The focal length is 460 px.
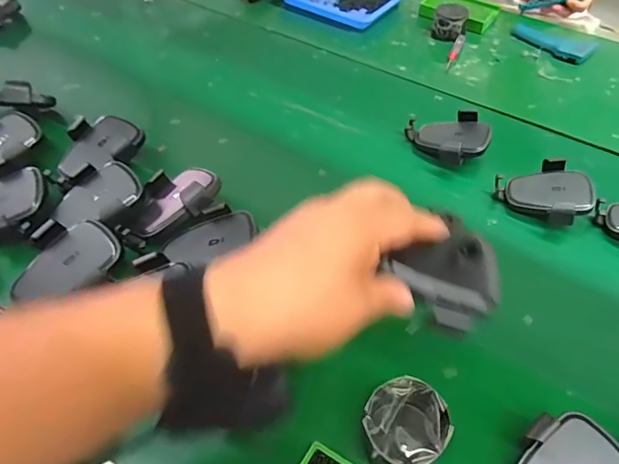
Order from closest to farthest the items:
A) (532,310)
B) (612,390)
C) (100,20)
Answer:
(612,390) < (532,310) < (100,20)

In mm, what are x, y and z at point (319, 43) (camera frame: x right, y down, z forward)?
(21, -347, 844)

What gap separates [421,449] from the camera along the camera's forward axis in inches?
13.15

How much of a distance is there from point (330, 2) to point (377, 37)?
163 mm

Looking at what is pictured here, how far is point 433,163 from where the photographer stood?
2.048ft

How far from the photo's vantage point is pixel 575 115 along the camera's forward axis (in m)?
0.686

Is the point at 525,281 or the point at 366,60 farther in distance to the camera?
the point at 366,60

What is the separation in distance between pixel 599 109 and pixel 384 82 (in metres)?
0.350

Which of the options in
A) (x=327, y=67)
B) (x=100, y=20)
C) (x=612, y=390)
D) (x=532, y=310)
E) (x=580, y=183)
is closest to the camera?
(x=612, y=390)

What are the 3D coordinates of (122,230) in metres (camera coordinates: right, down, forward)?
(-0.190, -0.002, 0.507)

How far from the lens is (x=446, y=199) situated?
579mm

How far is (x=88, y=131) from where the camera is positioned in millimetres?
616

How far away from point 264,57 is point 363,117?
0.237 metres

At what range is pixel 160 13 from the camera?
102.5 centimetres

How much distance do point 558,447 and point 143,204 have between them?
1.523 ft

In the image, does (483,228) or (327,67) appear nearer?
(483,228)

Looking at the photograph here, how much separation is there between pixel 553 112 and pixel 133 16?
2.889 feet

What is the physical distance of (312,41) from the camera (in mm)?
853

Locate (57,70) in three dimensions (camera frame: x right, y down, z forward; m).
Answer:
(-0.494, -0.323, 0.983)

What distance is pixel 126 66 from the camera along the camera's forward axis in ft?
3.388

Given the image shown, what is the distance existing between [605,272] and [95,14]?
1058 millimetres

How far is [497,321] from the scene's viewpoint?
46.6cm

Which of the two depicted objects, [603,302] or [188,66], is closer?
[603,302]
